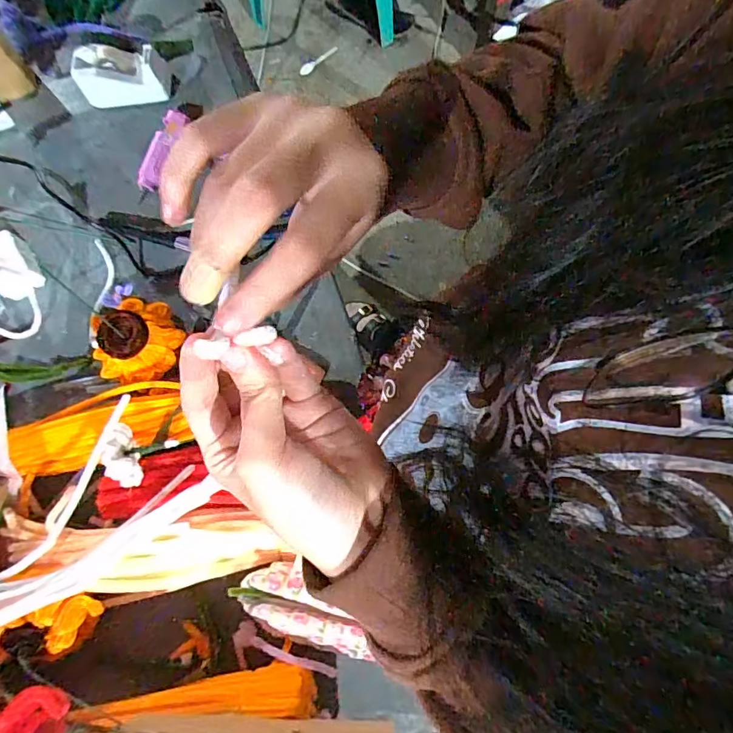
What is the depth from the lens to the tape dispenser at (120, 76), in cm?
57.4
